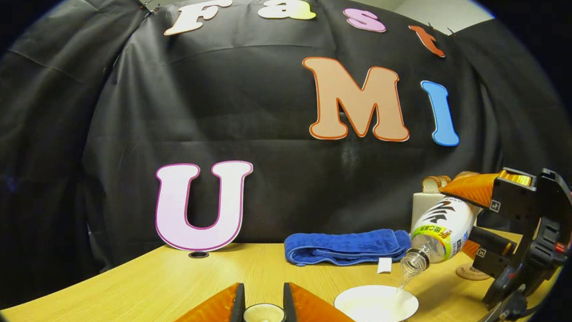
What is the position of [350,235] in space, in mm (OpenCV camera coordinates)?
(197, 246, 577)

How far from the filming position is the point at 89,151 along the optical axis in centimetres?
47.7

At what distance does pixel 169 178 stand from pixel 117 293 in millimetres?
460

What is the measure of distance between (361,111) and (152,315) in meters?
0.770

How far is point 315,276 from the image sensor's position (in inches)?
14.39

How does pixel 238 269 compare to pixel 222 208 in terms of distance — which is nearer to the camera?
pixel 238 269

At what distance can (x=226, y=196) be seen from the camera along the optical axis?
612 millimetres

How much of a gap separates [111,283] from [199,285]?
181mm

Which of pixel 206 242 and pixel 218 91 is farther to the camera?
pixel 218 91

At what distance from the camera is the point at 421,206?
0.575 meters

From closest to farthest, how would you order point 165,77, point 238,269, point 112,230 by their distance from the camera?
1. point 238,269
2. point 112,230
3. point 165,77

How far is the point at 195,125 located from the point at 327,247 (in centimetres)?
58.6

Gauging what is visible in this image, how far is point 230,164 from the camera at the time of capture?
659mm

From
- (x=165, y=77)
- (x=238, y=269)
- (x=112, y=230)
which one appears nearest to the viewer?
(x=238, y=269)

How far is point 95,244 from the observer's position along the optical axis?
44.0 centimetres

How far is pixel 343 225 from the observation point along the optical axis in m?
0.655

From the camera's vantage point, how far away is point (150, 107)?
62.7 centimetres

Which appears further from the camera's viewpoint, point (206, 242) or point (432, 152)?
point (432, 152)

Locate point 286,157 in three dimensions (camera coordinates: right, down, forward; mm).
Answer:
(2, -12, 657)

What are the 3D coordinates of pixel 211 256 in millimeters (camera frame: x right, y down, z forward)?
(-194, 284, 479)

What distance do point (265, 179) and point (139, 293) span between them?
0.500 meters

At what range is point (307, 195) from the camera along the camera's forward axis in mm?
654

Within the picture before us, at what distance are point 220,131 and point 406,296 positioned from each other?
66.9cm
